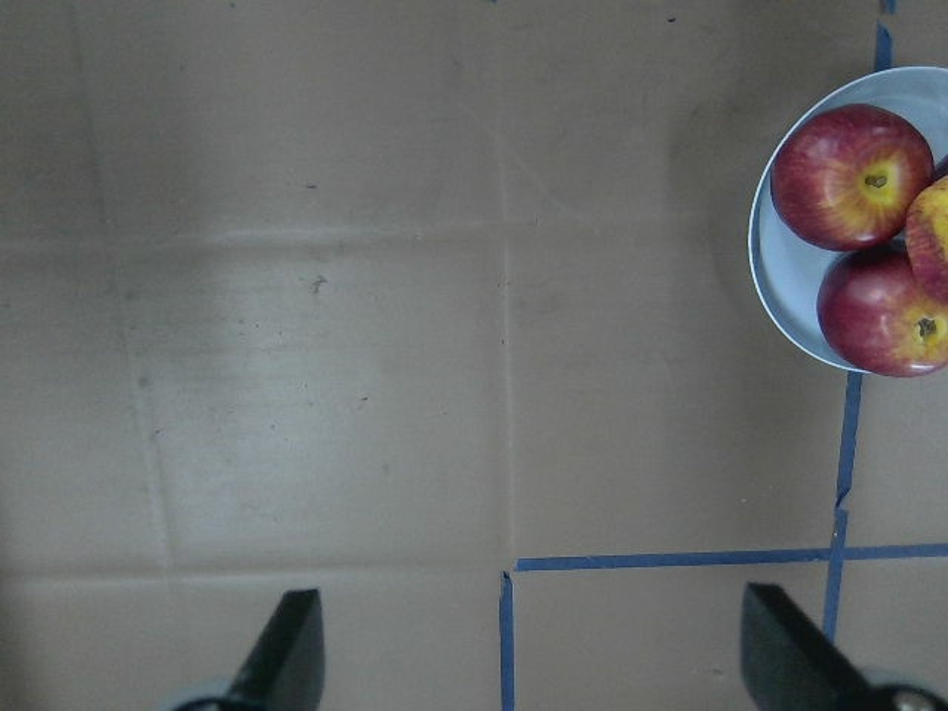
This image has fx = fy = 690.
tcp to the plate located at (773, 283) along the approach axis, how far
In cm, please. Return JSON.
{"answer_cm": 28.9}
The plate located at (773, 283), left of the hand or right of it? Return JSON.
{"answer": "right"}
